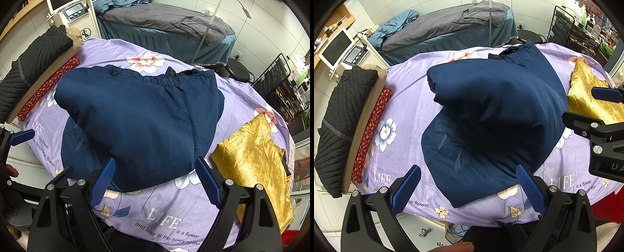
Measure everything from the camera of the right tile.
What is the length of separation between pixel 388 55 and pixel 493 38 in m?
1.257

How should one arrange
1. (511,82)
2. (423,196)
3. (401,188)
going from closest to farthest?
(401,188)
(511,82)
(423,196)

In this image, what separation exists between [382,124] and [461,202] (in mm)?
450

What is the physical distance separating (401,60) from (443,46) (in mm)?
643

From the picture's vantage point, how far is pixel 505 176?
0.248 metres

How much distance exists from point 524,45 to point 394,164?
0.616m

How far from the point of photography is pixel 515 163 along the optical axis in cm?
23.3

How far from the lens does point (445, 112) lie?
0.284 m

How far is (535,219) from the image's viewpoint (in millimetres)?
231

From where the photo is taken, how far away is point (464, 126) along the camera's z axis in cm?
25.4

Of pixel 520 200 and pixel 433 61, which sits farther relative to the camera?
pixel 433 61

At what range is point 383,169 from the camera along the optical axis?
35.5 cm

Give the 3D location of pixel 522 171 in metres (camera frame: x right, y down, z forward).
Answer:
(0.050, 0.039, 0.099)

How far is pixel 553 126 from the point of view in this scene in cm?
16.2

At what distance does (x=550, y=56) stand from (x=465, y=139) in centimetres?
56.2

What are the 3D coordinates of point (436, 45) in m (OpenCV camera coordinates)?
(-0.307, -0.793, 0.877)

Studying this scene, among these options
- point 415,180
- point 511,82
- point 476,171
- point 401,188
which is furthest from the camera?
point 476,171

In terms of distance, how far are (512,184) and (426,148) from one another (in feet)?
0.761

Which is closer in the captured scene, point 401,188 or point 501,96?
point 401,188

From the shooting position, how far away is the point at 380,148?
1.268ft

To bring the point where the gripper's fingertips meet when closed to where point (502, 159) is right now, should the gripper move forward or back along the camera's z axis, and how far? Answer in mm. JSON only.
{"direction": "forward", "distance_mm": 110}

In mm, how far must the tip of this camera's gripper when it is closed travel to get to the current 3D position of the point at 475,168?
136

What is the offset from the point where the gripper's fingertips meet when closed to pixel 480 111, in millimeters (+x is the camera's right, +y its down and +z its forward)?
(14, -58, 7)

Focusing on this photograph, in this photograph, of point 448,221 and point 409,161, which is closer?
point 448,221

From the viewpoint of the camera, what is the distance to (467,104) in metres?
0.128

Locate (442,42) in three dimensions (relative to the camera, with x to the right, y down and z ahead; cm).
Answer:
(-23.3, -78.4, 82.9)

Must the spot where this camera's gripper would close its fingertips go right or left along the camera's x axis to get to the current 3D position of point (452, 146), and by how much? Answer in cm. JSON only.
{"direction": "left", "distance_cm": 3.9}
